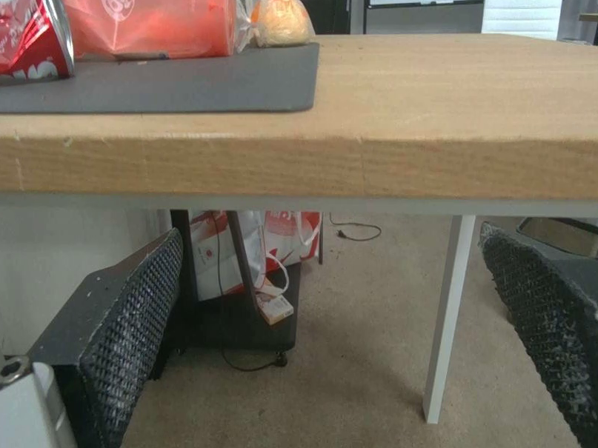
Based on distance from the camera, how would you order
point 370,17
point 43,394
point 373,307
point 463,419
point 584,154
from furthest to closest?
point 370,17, point 373,307, point 463,419, point 584,154, point 43,394

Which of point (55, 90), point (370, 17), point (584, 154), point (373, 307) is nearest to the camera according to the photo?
point (584, 154)

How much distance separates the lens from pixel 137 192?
0.495ft

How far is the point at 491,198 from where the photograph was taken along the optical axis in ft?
0.475

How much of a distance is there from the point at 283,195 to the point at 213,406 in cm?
106.4

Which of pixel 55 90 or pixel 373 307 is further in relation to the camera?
pixel 373 307

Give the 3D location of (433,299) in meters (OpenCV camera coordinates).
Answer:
(0.547, 0.232, 1.461)

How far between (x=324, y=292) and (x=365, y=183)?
1.381 m

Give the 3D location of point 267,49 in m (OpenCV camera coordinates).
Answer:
(-0.037, -0.155, 0.430)

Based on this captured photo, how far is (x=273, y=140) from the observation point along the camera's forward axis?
0.141 m

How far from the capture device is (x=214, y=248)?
3.820ft

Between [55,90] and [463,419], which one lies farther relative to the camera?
[463,419]

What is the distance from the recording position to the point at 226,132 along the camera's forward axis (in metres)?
0.144

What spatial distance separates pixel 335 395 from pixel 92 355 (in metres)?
1.126

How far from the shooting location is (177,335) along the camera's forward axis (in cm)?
114.4

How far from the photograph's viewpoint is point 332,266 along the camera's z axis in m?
1.651

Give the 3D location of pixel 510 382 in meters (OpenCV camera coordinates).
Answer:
(0.684, 0.385, 1.150)

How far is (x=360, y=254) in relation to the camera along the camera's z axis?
1728mm

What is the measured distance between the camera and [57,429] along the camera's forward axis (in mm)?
69

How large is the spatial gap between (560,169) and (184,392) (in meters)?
1.164

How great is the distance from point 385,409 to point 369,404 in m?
0.049

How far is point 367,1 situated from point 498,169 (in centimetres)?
248.7
